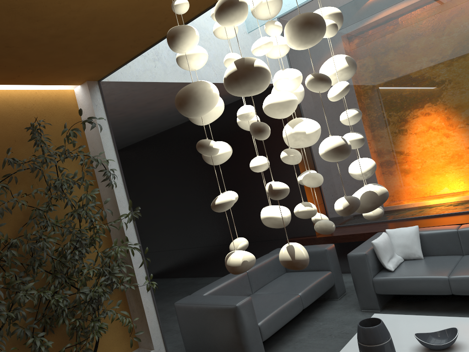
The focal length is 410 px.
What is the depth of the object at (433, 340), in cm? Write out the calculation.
Endpoints: (415, 337), (458, 330)
True size ~ 33.0 cm
Size in pixels = sqrt((458 - 415)**2 + (337 - 330)**2) = 44 px
Depth = focal length * true size / size in pixels = 410 * 33.0 / 44 = 307.5 cm
